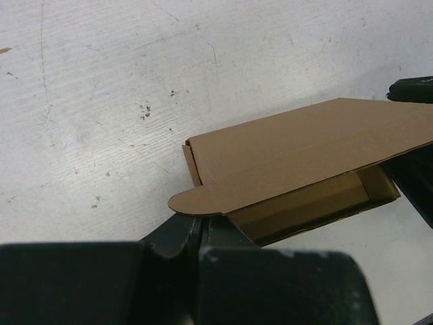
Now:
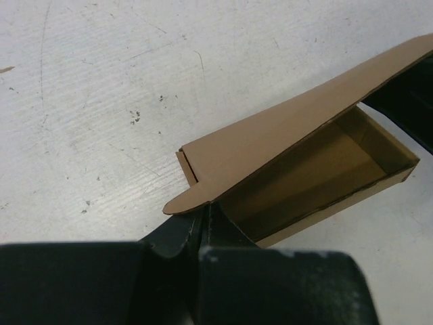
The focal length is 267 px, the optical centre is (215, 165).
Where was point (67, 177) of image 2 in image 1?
[76, 172]
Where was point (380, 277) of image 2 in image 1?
[364, 270]
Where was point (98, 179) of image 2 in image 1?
[108, 174]
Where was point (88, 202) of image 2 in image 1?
[98, 198]
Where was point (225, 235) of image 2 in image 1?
on the gripper
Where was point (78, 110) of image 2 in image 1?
[84, 101]
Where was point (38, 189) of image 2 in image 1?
[46, 183]
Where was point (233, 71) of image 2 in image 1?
[246, 68]
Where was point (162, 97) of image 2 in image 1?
[173, 92]
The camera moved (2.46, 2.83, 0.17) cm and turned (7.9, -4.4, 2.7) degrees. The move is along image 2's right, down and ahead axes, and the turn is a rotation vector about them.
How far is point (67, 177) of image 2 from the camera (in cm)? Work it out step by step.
Same point in image 1: (76, 172)
Lens distortion: small
Without the rotation = (76, 172) rotated by (-7.9, 4.4, -2.7) degrees = (101, 214)
Parallax in y = 214 - 177 = 37 px
Pixels from centre = 214 - 165 = 49 px
Depth = (focal length * move down - pixels from centre * move ahead) / parallax = (267 * 2.83 - 49 * 0.17) / 37 = (755.61 - 8.33) / 37 = 747.28 / 37 = 20.2 cm
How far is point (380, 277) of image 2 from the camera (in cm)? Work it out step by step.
Same point in image 1: (364, 270)
Lens distortion: small
Without the rotation = (364, 270) rotated by (-7.9, 4.4, -2.7) degrees = (410, 313)
Parallax in y = 313 - 277 = 36 px
Pixels from centre = 313 - 165 = 148 px
Depth = (focal length * move down - pixels from centre * move ahead) / parallax = (267 * 2.83 - 148 * 0.17) / 36 = (755.61 - 25.16) / 36 = 730.45 / 36 = 20.3 cm
